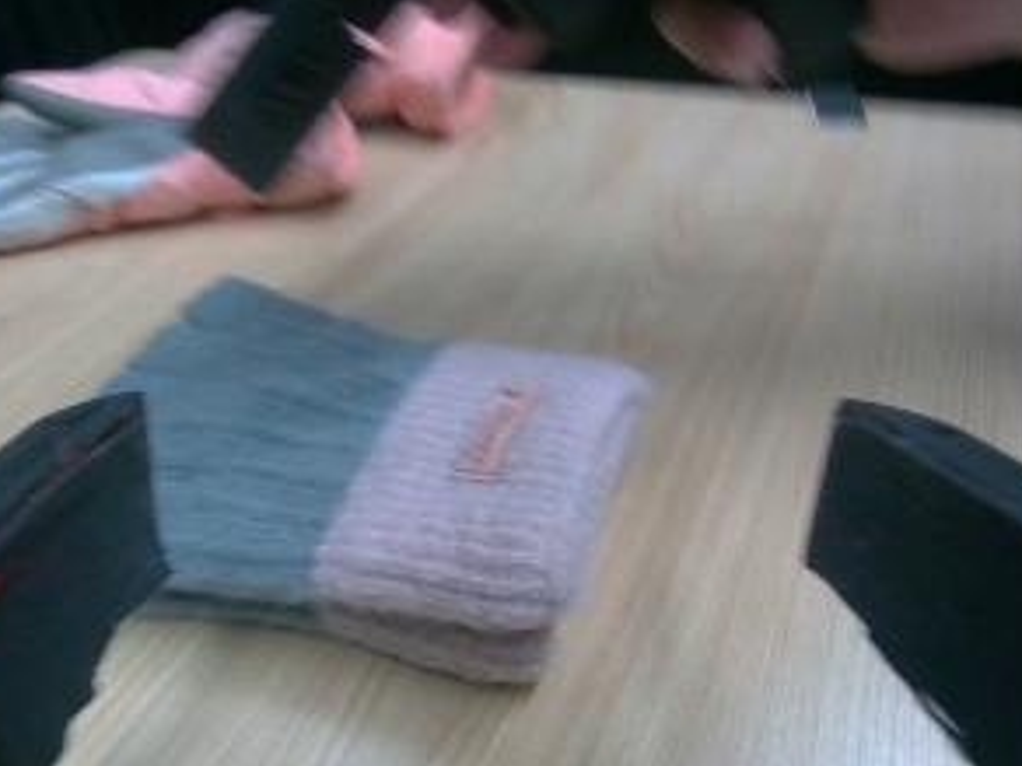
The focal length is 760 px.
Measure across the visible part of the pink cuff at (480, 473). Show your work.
Physical size ≈ 7.8 cm
Edges: (419, 664), (521, 351)
Size in the image = sqrt((521 - 419)^2 + (664 - 351)^2) = 329 px
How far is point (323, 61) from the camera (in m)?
0.15
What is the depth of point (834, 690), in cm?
15.1
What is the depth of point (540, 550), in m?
0.15
